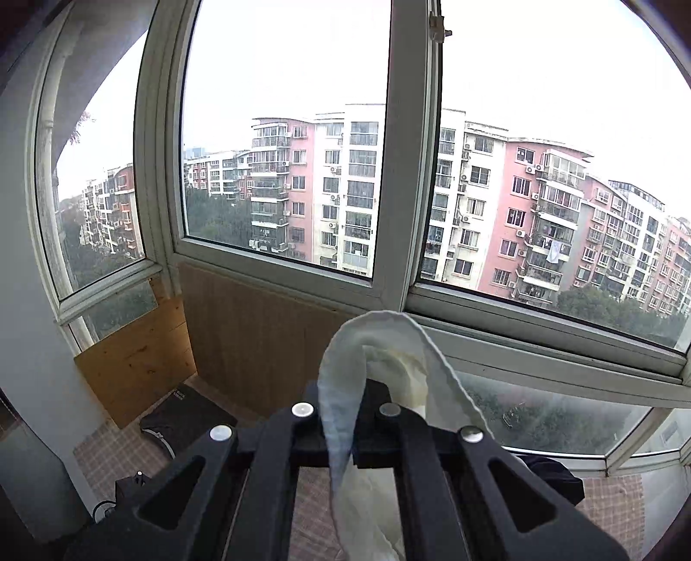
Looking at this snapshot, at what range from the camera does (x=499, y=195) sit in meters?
0.389

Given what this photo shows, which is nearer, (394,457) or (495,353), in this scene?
(394,457)

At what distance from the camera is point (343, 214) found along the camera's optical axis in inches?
19.54

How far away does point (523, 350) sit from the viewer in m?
0.398

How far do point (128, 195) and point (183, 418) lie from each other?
708 mm

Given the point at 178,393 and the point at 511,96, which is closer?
the point at 511,96

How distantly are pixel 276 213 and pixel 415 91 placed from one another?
0.379 m

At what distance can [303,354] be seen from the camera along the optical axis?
539 mm

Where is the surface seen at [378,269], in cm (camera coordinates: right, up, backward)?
(5.7, 3.3, -47.5)

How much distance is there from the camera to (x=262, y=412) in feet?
2.302

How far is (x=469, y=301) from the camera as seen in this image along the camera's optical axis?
467 mm

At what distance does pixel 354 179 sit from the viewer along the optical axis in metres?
0.459

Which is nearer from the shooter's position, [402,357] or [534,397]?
[402,357]

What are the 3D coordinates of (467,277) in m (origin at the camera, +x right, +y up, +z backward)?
(0.230, 0.019, -0.474)

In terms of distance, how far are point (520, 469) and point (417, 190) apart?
41.0 centimetres

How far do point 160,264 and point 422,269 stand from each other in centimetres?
79.7

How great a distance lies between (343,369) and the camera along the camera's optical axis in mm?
99
